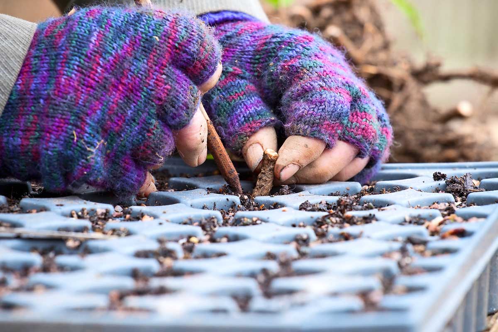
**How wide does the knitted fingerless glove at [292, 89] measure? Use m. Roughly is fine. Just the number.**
0.08

